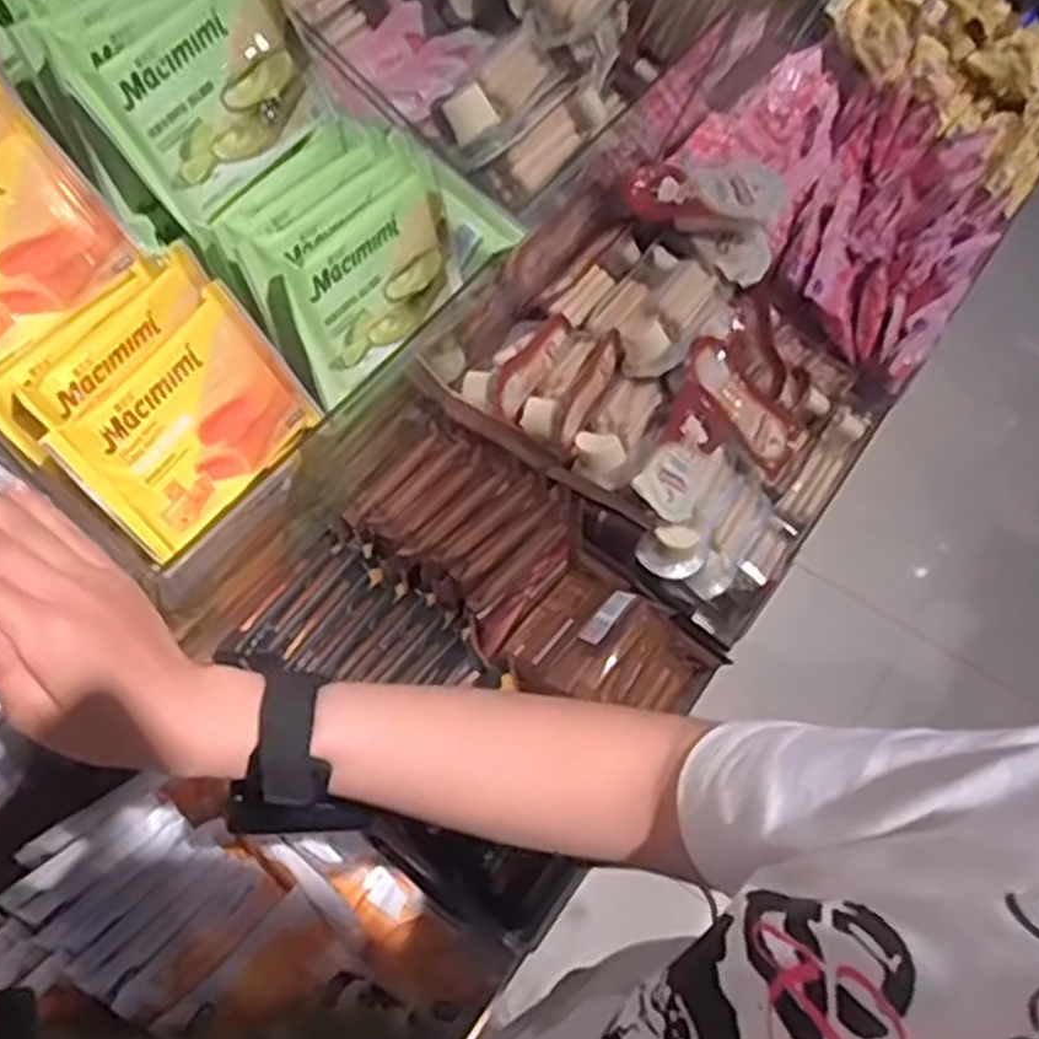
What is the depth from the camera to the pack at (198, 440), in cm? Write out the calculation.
Edge pixels: (96, 506), (272, 345)
Actual size across the view ≈ 12.2 cm
Apparent size = √((272 − 96)² + (506 − 345)²) = 239 px
Focal length ≈ 970 px
Depth = focal length × actual size ÷ apparent size = 970 × 12.2 ÷ 239 = 49.5 cm
